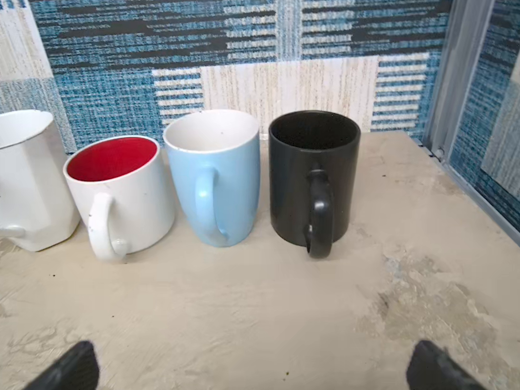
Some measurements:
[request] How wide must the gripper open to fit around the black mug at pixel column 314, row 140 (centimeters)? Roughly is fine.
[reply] 7 cm
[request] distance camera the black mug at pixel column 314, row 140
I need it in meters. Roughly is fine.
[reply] 0.32 m
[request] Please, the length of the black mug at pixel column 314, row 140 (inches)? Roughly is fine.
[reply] 5 in
